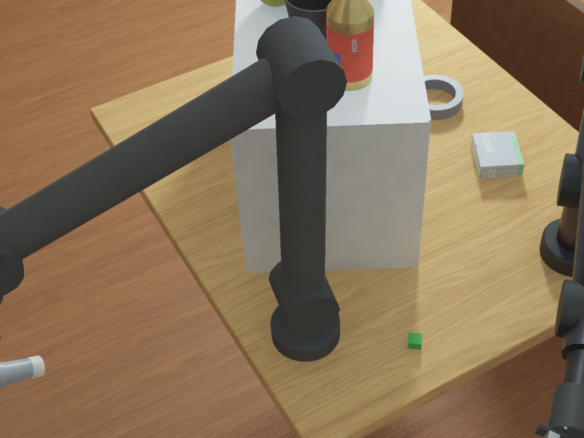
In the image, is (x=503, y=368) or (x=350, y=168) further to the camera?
(x=503, y=368)

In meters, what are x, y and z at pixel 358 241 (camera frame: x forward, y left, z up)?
(1.441, -0.102, -0.034)

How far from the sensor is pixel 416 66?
135.0 centimetres

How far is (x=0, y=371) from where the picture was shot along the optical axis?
4.113 ft

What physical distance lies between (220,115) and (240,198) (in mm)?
342

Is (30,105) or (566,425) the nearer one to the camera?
(566,425)

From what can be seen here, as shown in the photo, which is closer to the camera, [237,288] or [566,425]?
[566,425]

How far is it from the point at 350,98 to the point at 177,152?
13.48 inches

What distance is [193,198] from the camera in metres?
1.616

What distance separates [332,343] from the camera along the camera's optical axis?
1.367m

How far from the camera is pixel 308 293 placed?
1288 millimetres

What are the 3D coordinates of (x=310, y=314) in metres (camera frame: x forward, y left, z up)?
(1.303, -0.026, -0.134)

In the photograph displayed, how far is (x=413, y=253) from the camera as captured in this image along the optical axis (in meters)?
1.463

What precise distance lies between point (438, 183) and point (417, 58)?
31.3cm

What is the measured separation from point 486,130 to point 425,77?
0.165 metres

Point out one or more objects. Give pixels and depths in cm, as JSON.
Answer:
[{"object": "box", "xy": [497, 155], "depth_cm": 161.4}]

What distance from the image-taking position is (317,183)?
1.143 meters

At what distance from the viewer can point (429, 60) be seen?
1.848 m
